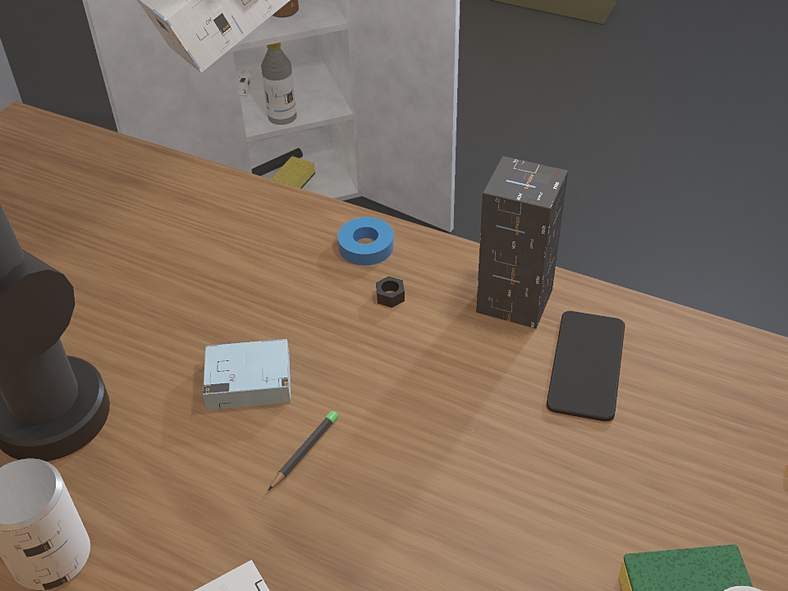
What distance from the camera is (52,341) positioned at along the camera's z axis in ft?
3.006

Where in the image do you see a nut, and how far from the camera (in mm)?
(387, 286), 1156 mm

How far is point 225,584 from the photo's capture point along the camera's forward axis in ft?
2.683

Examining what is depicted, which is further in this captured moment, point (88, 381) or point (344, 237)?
point (344, 237)

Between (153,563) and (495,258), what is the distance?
471mm

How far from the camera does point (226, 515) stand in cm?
94.6

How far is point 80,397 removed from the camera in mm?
1010

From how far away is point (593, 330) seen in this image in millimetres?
1097

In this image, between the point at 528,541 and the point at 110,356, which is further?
the point at 110,356

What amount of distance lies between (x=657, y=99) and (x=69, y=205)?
1800 mm

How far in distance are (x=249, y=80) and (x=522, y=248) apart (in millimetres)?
1372

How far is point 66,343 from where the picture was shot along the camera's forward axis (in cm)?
111.2

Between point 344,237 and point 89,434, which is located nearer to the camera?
point 89,434

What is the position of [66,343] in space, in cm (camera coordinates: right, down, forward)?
(-37.5, 5.5, 111.2)

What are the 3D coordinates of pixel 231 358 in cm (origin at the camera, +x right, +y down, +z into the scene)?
(-17.6, 6.8, 105.4)

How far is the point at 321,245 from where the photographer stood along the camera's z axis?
122.2cm

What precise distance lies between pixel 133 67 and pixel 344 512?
1260mm

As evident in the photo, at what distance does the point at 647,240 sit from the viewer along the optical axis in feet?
7.273
